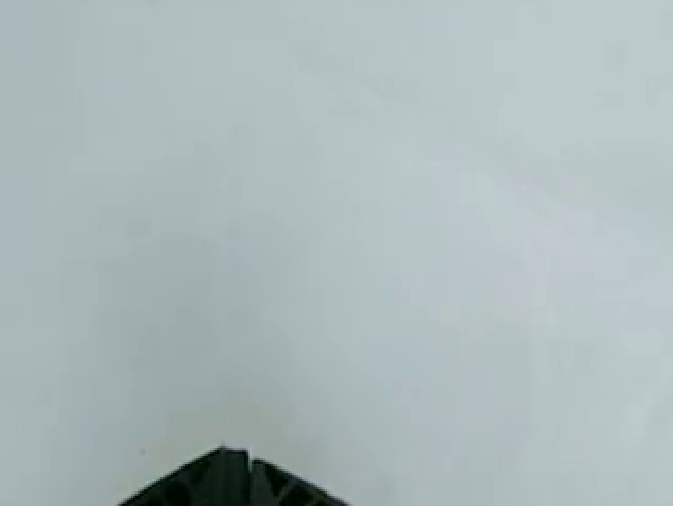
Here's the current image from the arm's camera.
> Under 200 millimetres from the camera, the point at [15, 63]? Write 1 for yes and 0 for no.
0
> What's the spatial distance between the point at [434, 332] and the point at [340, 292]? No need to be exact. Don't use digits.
Twenty-nine millimetres.
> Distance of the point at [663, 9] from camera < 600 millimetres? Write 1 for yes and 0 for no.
1
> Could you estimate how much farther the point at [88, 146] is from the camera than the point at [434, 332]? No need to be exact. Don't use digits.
Sixty-nine millimetres.
